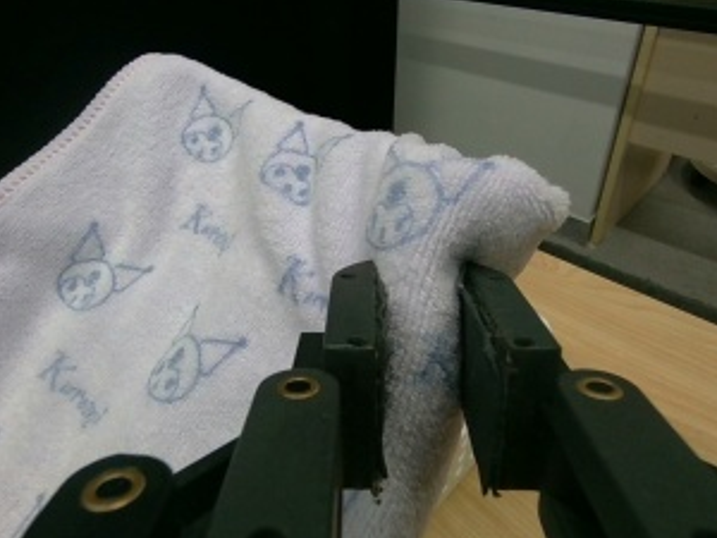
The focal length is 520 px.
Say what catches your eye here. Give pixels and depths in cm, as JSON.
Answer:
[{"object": "towel", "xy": [142, 285], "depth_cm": 14.2}]

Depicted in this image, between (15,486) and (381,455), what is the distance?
0.086 metres

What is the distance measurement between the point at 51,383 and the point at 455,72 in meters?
1.456

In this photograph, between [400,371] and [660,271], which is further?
[660,271]

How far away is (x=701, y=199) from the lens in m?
1.626

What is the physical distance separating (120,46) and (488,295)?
1.011 metres

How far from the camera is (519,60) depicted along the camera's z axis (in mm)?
1309

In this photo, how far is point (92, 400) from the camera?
0.397 feet

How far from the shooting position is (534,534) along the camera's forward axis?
29.4 centimetres

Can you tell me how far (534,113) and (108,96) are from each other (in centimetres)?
135.4

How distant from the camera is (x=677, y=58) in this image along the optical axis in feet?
3.688

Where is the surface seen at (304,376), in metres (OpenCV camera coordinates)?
(-0.007, 0.015, 0.072)

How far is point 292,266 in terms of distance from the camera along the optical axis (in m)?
0.116

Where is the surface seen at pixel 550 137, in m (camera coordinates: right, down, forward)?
(0.513, -0.350, 1.369)

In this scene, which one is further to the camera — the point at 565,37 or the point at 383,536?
the point at 565,37

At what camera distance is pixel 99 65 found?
902 millimetres

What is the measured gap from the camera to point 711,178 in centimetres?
158.4

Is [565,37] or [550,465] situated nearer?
[550,465]
